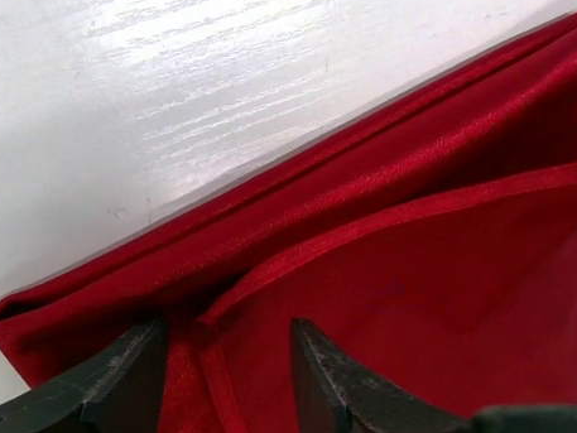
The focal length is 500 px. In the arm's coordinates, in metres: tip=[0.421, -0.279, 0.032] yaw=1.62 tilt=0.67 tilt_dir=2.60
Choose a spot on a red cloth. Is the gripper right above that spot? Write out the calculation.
Red cloth: pixel (438, 232)
Spot straight below the gripper: (221, 318)
Offset right in the picture ≈ 0.086 m
Offset up in the picture ≈ 0.017 m
Picture right, in the arm's axes = (cos(yaw), sin(yaw)) = (cos(1.62), sin(1.62)) = (-0.049, 0.999)
Picture up, in the arm's axes = (-sin(yaw), cos(yaw)) = (-0.999, -0.049)
Move = offset right × picture right + offset up × picture up = 0.086 × (-0.049, 0.999) + 0.017 × (-0.999, -0.049) = (-0.021, 0.085) m
Target = tip + move = (0.421, -0.279) + (-0.021, 0.085) = (0.400, -0.194) m
Length of the move = √((-0.021)² + 0.085²) = 0.088 m
Lined up (within 0.02 m)? 0.088 ≥ 0.02, so no
